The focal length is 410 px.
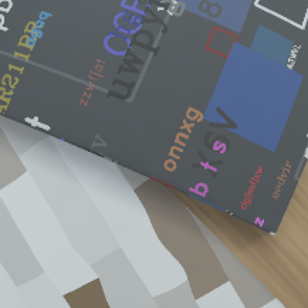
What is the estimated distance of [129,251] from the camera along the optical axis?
0.18 m

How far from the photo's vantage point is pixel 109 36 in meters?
0.17

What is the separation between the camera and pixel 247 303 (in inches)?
7.02

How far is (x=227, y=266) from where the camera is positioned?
0.587ft
